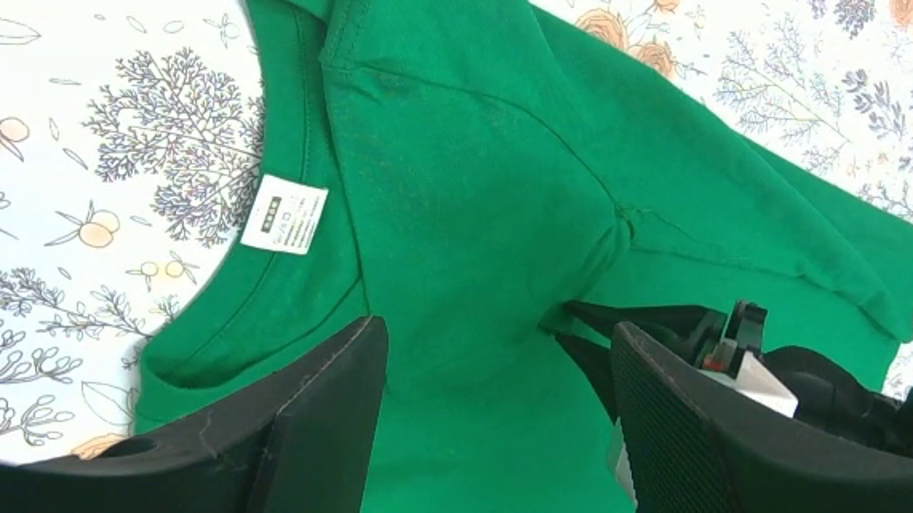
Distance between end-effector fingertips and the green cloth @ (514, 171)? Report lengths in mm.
Approx. 166 mm.
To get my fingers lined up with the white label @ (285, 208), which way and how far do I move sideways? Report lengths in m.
Left: 0.088 m.
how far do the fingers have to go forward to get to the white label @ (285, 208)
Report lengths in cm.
Approx. 10.1 cm.
